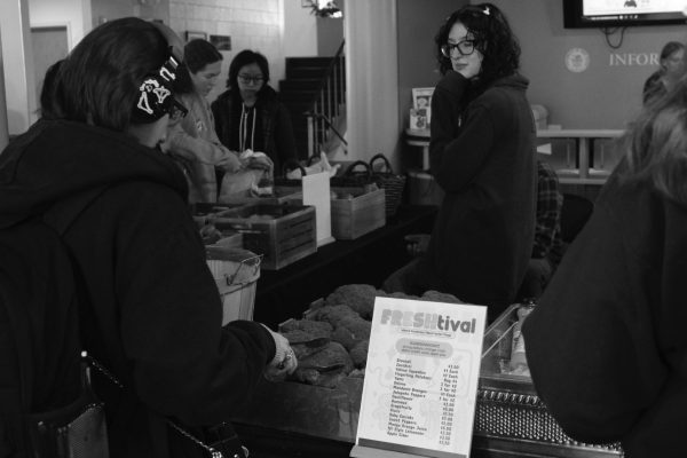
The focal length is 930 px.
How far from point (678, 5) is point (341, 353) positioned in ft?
18.7

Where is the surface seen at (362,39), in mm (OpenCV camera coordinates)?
(131, -1317, 6434)

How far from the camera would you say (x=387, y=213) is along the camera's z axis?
4.51 metres

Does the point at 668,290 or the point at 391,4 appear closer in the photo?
the point at 668,290

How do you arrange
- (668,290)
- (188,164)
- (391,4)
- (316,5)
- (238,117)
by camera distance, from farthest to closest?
1. (316,5)
2. (391,4)
3. (238,117)
4. (188,164)
5. (668,290)

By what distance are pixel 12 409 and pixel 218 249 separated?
3.83 feet

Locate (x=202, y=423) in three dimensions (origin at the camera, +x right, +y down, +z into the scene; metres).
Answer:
(-0.22, 0.30, 1.45)

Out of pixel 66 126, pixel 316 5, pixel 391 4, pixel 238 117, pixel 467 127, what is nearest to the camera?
pixel 66 126

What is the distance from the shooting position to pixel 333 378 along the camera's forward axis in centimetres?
191

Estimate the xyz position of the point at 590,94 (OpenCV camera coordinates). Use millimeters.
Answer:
(1953, -1065, 7324)

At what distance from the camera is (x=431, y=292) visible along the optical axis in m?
2.56

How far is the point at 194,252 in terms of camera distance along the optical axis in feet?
4.51

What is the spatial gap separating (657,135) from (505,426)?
2.71 ft

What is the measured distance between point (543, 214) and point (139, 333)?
266cm

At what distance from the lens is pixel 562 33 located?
7367mm

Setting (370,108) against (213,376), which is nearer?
(213,376)

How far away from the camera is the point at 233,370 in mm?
1439

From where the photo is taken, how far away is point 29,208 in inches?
51.8

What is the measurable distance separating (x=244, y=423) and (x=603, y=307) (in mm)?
1035

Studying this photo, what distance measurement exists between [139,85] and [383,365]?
68cm

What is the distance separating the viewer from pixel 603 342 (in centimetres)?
108

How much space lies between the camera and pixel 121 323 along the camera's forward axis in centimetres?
136

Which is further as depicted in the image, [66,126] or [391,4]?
[391,4]
